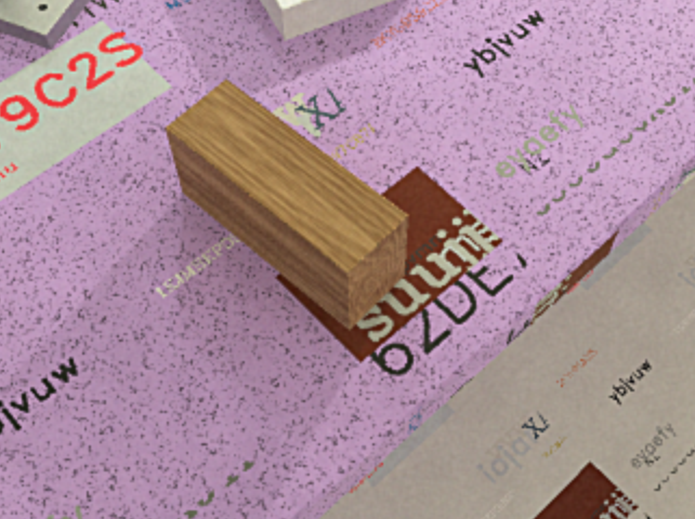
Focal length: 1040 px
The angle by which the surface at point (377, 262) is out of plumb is 1 deg.
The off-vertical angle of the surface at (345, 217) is 90 deg.
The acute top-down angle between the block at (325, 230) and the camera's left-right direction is 43 deg.
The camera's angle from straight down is 29 deg.
